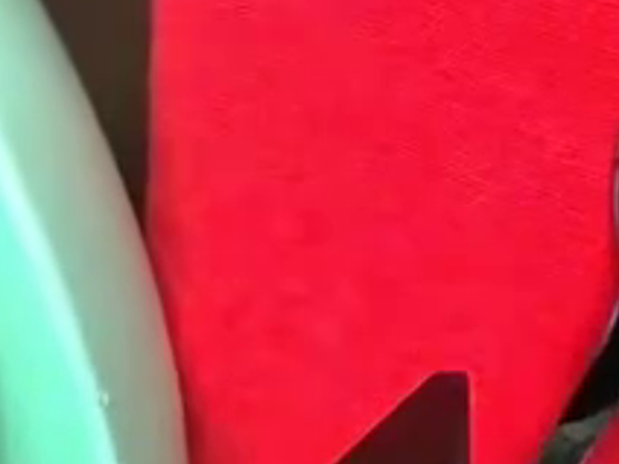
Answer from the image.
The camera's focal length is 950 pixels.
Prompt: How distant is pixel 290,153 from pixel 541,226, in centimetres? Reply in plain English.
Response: roughly 3.3 centimeters

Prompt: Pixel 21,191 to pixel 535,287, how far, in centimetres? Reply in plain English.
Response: Estimated: 5.6 centimeters.

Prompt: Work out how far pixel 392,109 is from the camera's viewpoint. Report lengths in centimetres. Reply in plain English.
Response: Looks like 11.0 centimeters.

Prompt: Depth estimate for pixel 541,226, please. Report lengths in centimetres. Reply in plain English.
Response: Close to 10.4 centimeters.

